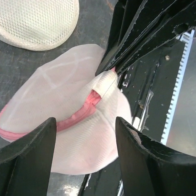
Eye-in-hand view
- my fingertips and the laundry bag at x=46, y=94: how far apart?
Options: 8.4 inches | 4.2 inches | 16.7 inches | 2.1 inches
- 2.1 inches
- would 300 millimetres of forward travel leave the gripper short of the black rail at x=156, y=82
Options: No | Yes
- No
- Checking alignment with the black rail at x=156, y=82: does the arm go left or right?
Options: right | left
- right
